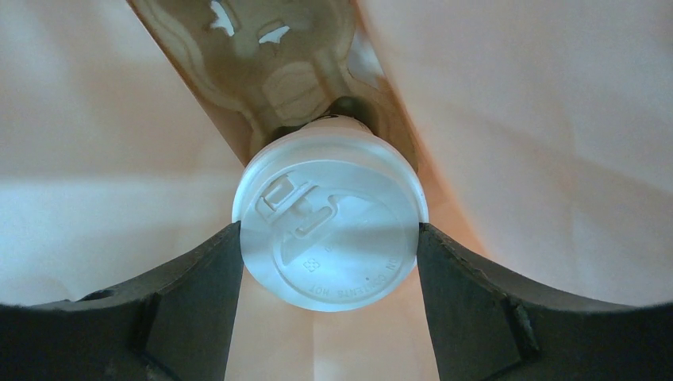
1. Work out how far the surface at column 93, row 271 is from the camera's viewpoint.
22.2 cm
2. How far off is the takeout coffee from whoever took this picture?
13.6 cm
